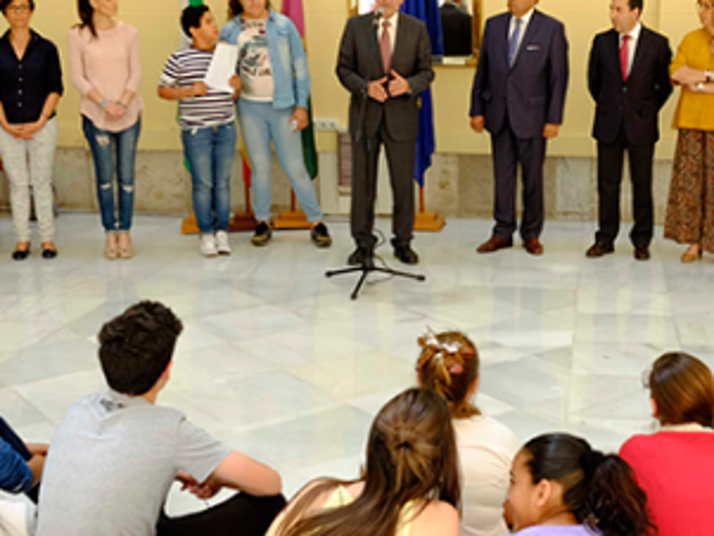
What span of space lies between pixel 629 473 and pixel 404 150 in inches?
184

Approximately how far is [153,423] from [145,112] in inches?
232

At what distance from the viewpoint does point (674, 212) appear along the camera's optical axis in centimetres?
685

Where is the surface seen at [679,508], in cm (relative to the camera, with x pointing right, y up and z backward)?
(71, -53, -251)

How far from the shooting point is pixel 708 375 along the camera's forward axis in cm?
260

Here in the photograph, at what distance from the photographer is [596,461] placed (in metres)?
2.25

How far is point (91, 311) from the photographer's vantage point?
5.86m

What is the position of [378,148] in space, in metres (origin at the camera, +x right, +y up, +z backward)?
(0.13, 0.69, -6.63)

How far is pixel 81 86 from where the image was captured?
7.00 m

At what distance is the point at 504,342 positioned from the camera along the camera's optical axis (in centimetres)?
516

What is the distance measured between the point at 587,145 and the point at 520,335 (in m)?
2.95

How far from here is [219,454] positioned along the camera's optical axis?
2.79 m

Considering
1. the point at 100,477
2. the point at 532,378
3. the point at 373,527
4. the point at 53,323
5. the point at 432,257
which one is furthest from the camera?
the point at 432,257

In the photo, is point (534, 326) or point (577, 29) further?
point (577, 29)

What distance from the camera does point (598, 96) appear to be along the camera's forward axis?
6885mm

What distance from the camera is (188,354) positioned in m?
5.11

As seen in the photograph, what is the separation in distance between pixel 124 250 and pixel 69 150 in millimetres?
1780

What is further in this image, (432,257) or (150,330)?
(432,257)

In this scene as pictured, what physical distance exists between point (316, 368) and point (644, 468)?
8.04 feet

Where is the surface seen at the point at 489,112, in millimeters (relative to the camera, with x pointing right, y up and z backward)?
(827, 964, -7114)

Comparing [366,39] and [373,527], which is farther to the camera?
[366,39]

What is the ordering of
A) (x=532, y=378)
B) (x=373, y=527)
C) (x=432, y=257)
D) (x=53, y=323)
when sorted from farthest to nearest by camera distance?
(x=432, y=257) > (x=53, y=323) > (x=532, y=378) > (x=373, y=527)

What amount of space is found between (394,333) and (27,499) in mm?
2429
